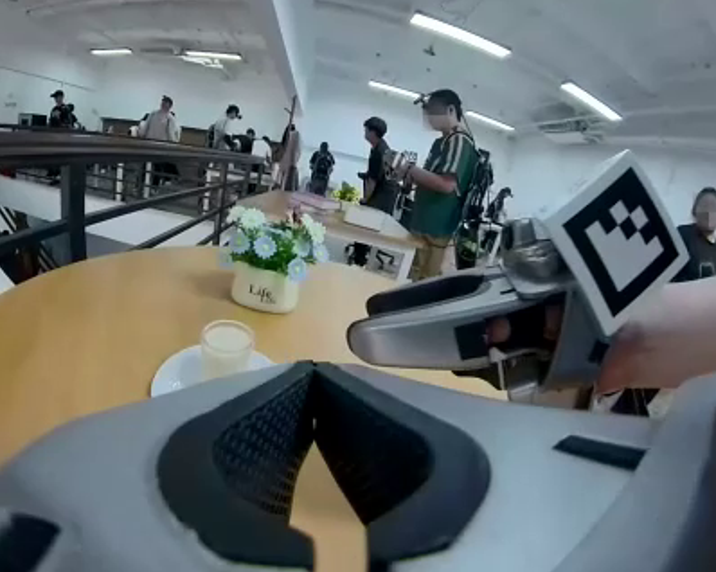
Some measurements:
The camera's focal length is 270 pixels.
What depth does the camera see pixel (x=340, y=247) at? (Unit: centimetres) 332.8 cm
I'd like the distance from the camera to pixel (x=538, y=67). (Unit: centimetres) 316.0 cm
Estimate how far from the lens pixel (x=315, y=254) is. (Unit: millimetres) 447 mm
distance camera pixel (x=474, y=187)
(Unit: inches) 58.7 in
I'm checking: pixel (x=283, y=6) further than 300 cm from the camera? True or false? false
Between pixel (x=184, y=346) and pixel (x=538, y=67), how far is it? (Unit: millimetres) 5500 mm
